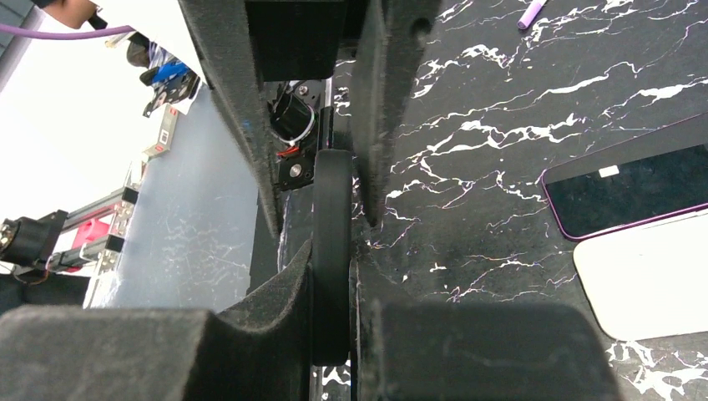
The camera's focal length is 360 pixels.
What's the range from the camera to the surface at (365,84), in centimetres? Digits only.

14

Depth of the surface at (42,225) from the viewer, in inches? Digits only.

35

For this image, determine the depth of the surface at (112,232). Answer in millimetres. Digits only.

737

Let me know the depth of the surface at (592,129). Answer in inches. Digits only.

13

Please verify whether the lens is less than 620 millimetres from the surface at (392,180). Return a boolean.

True

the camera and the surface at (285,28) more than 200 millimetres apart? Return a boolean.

False

